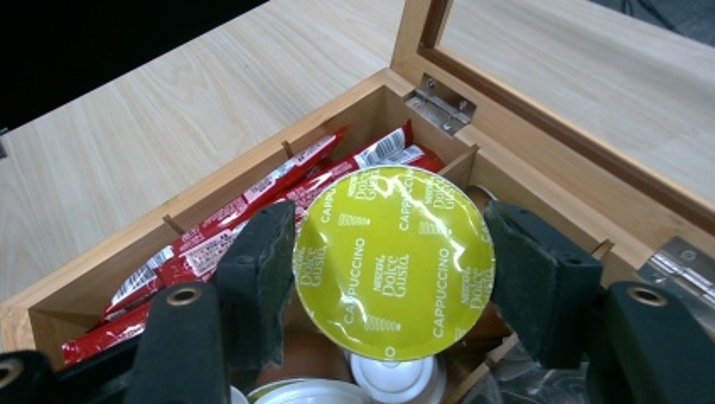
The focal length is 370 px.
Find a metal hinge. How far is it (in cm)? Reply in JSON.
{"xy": [440, 105], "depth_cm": 19.9}
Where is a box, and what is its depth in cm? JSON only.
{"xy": [540, 162], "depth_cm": 16.7}
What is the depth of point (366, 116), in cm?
21.8
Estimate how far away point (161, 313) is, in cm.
5.9
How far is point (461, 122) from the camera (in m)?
0.19
